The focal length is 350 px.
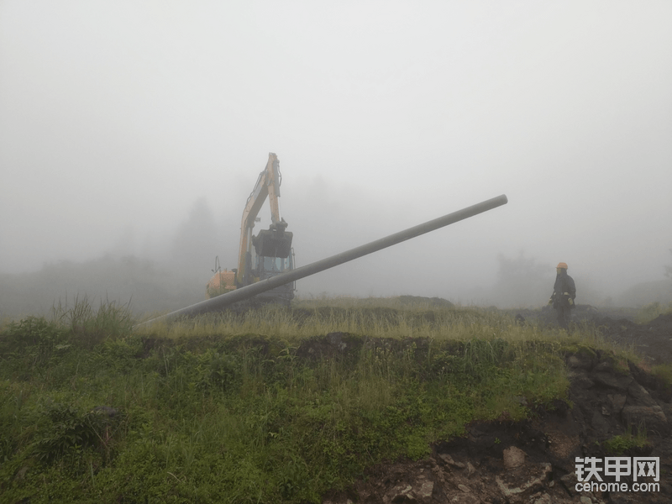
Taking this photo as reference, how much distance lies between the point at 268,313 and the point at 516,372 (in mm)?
5755

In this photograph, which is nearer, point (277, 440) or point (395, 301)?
point (277, 440)

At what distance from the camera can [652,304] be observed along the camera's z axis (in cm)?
1548

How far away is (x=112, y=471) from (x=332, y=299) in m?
13.3

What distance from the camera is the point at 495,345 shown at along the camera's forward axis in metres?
5.68

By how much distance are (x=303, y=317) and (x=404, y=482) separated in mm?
7384

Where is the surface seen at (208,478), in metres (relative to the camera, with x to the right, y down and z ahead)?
(-1.29, 2.29, 3.53)

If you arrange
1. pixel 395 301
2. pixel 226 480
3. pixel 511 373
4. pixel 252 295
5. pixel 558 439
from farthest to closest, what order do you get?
pixel 395 301 → pixel 252 295 → pixel 511 373 → pixel 558 439 → pixel 226 480

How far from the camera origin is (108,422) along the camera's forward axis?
4023 millimetres

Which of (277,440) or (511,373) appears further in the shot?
(511,373)

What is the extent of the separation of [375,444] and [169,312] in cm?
713

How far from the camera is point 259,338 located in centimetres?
600

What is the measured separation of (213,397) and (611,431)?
5.32 m

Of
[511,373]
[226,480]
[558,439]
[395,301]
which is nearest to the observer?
[226,480]

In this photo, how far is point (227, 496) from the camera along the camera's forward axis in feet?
11.0

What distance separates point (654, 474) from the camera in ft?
13.3

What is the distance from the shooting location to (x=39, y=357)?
5.66m

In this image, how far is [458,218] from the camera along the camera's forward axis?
7.11 metres

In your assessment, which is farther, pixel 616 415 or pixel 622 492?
pixel 616 415

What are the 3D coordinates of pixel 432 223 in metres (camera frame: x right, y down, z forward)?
(1.98, -0.58, 7.17)

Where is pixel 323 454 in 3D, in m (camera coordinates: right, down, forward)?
(-0.14, 2.31, 3.98)

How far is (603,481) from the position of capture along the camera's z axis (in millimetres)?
4004

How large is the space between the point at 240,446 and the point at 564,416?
13.6 feet
